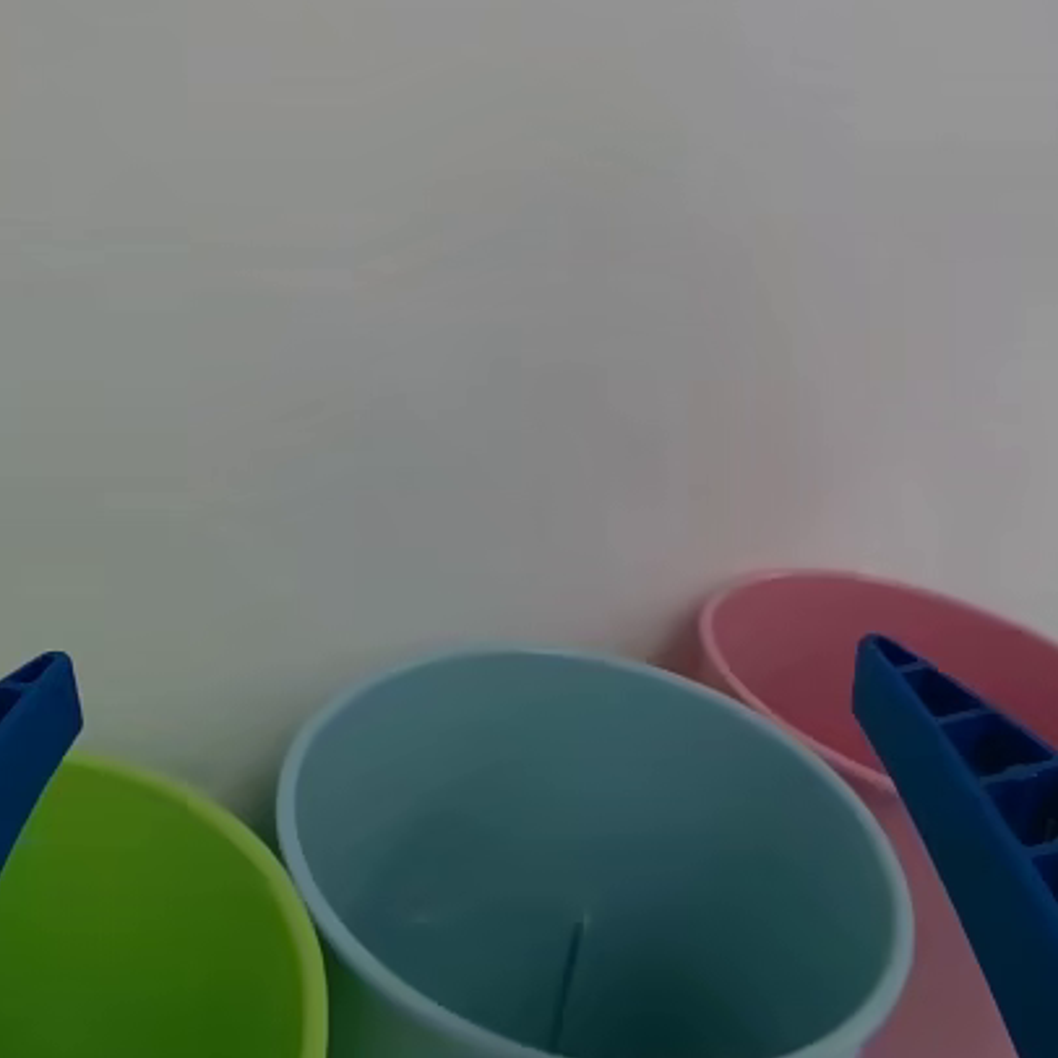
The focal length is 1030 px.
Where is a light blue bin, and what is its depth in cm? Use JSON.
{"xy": [595, 929], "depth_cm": 35.9}
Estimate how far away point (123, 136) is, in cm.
25.7
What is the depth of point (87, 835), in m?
0.261
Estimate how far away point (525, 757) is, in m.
0.353
